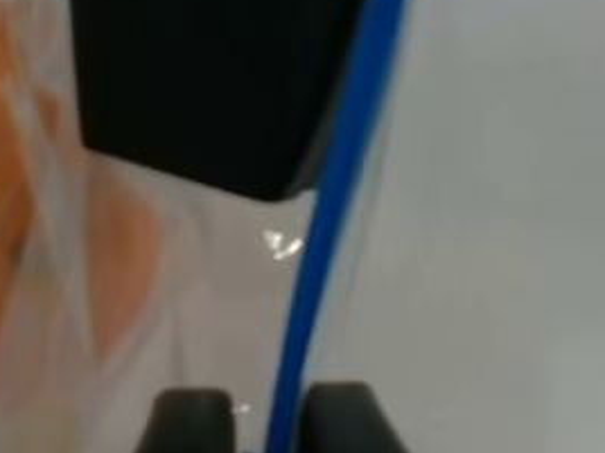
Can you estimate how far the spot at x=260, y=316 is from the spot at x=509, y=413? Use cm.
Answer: roughly 5.2cm
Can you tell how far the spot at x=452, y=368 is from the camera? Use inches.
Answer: roughly 9.5in
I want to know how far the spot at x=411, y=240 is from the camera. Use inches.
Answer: roughly 10.1in
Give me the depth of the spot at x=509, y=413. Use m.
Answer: roughly 0.236m
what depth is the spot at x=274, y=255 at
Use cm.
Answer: roughly 26.4cm
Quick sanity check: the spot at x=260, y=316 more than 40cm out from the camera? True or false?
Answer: false
